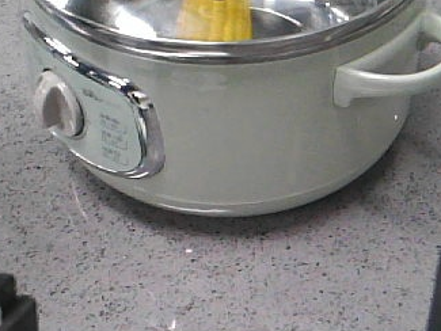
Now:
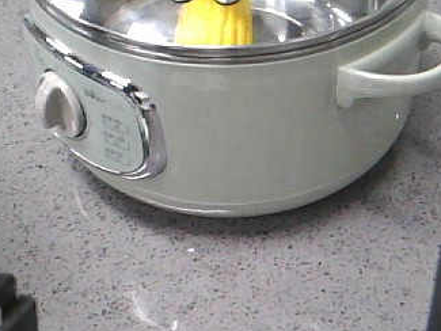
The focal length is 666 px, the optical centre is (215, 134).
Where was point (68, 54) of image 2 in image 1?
[67, 54]
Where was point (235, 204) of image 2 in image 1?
[233, 204]
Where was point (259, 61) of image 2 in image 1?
[258, 60]
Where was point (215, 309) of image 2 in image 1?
[212, 310]
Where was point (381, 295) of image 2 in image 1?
[380, 295]
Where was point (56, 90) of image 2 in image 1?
[54, 89]
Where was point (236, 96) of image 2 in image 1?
[234, 96]
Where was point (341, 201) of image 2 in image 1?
[339, 201]
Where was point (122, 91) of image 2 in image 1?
[120, 90]
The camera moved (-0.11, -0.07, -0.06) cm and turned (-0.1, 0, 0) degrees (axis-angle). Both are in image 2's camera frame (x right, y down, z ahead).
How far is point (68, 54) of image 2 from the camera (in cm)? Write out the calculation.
In image 1: (67, 54)
Lens distortion: small
Without the rotation = (67, 54) rotated by (0.1, 0, 0) degrees = (67, 53)
Shift in x = 67 - 68 = -1 px, too small to triangulate
Depth by eye ≈ 34.9 cm
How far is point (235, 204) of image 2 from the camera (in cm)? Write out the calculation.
In image 1: (233, 204)
Lens distortion: small
Without the rotation = (233, 204) rotated by (0.1, 0, 0) degrees = (233, 203)
Shift in x = 233 - 235 = -2 px, too small to triangulate
Depth by eye ≈ 37.6 cm
